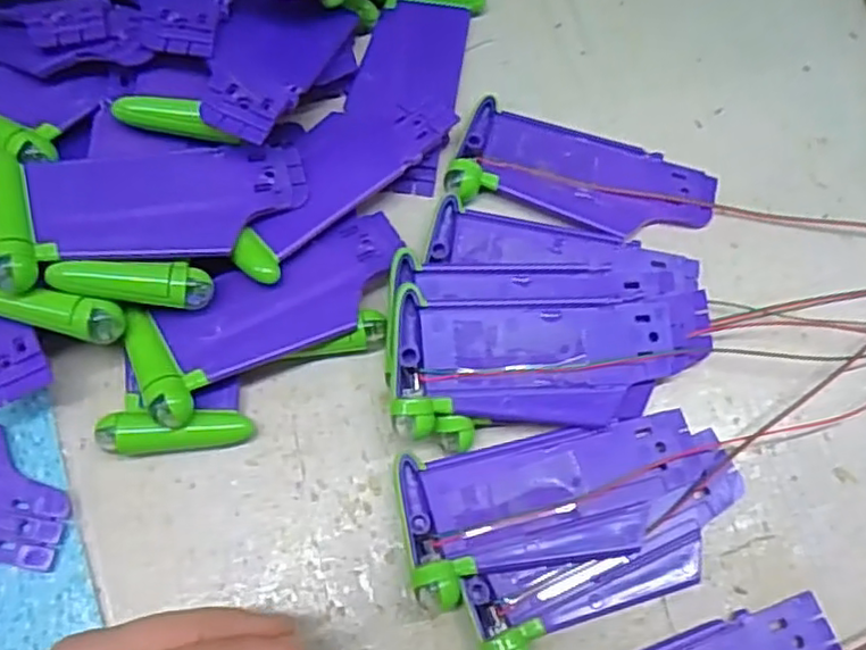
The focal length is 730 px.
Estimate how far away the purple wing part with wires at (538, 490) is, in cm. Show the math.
Edges: (396, 496), (691, 447)
Physical span ≈ 8.7 cm
Span in the image = √((691 − 396)² + (496 − 447)²) = 299 px
Distance = focal length × physical span ÷ span in the image = 730 × 8.7 ÷ 299 = 21.2 cm
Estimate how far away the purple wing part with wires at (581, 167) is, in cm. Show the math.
Edges: (462, 139), (707, 224)
Physical span ≈ 9.0 cm
Span in the image = √((707 − 462)² + (224 − 139)²) = 259 px
Distance = focal length × physical span ÷ span in the image = 730 × 9.0 ÷ 259 = 25.4 cm
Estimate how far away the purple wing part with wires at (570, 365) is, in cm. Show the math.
Edges: (389, 343), (712, 349)
Physical span ≈ 9.7 cm
Span in the image = √((712 − 389)² + (349 − 343)²) = 323 px
Distance = focal length × physical span ÷ span in the image = 730 × 9.7 ÷ 323 = 21.9 cm
